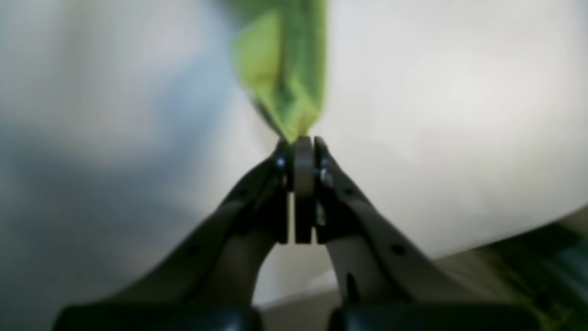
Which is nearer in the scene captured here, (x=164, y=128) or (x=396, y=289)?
(x=396, y=289)

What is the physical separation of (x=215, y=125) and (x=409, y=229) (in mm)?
192

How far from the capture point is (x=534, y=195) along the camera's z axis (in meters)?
0.203

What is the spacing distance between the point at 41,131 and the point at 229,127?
164 mm

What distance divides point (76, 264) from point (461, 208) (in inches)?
14.54

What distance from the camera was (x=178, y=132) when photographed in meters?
0.207

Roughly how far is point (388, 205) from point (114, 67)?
25.5 centimetres

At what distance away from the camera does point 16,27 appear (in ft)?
0.615

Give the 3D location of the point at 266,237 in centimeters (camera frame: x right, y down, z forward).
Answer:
(-1.3, 2.7, 9.6)

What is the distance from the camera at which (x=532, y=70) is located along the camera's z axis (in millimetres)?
183

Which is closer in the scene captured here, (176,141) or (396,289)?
(396,289)

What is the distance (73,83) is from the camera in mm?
199

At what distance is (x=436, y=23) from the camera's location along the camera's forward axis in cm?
18.1

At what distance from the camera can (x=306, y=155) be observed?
0.328ft

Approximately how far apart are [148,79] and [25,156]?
13.8 centimetres

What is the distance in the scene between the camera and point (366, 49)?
0.189 m

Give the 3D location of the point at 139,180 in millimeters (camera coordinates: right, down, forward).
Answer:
(-142, 11, 221)

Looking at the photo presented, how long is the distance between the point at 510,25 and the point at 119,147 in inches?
12.59

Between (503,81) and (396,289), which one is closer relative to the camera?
(396,289)

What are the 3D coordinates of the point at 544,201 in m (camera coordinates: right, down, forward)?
(0.203, 0.028, 0.203)

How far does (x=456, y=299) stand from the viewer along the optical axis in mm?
50
